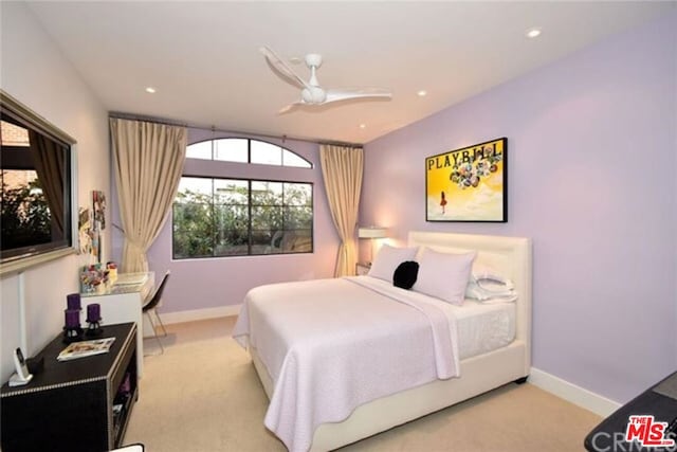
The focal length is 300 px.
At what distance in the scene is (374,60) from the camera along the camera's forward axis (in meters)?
2.51

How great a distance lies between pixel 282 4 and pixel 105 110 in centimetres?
295

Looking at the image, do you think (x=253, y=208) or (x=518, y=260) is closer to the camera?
(x=518, y=260)

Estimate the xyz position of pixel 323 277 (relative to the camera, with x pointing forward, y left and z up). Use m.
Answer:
(5.24, 0.27, -0.90)

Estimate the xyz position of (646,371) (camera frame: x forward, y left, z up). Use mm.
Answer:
(2035, -2070, -973)

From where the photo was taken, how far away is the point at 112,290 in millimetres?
2770

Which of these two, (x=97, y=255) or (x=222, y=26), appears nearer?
(x=222, y=26)

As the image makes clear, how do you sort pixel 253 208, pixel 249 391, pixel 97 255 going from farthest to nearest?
pixel 253 208
pixel 97 255
pixel 249 391

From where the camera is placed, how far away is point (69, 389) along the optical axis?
158 cm

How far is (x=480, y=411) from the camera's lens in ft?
7.55

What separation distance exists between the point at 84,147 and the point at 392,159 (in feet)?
11.9

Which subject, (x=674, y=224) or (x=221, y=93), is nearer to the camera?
(x=674, y=224)

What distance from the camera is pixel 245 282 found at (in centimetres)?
469

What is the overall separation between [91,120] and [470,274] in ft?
13.0

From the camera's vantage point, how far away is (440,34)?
2156mm

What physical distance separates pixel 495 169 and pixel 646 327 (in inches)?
64.0

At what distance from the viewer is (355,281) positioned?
135 inches

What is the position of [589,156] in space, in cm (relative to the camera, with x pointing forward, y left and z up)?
(231, -192, 53)

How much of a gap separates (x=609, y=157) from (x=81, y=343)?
3942 mm

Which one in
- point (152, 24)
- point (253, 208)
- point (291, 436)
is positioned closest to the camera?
point (291, 436)

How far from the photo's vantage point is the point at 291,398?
1719 millimetres

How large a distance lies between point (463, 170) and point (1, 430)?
151 inches

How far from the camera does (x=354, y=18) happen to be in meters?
1.99
